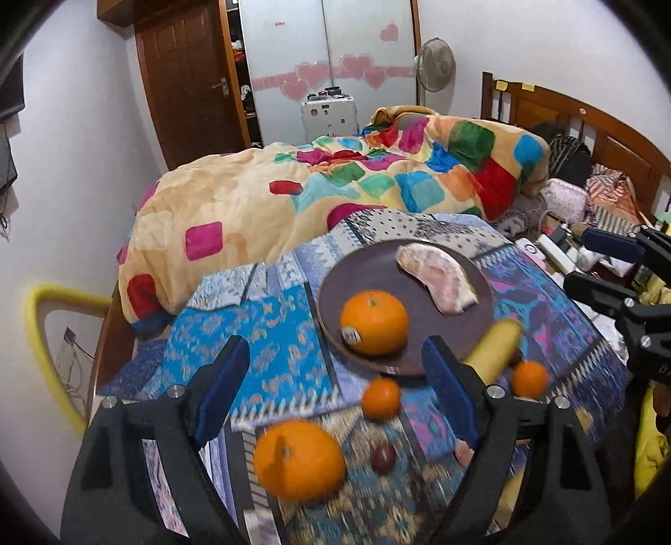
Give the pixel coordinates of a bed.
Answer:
(607, 138)

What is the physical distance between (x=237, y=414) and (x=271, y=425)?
0.119 feet

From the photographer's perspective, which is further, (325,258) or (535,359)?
(325,258)

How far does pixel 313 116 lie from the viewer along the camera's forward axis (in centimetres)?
144.3

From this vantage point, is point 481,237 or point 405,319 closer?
point 405,319

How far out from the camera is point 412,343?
0.237 m

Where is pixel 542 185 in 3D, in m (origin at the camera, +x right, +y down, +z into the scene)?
(0.658, -0.269, 0.592)

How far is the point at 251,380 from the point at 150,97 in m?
2.732

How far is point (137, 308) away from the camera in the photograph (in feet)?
1.558

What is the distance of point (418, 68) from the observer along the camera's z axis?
3.959 ft

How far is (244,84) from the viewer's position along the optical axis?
4.781 feet

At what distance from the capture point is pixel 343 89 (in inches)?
64.61

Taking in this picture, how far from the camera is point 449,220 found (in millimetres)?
527

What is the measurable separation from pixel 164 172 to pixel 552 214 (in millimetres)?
3018

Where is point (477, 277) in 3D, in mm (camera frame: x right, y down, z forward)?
(166, 8, 271)

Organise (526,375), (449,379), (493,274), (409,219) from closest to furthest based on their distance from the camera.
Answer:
(449,379) < (526,375) < (493,274) < (409,219)

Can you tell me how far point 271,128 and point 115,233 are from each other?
4.454ft

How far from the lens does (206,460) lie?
167 mm
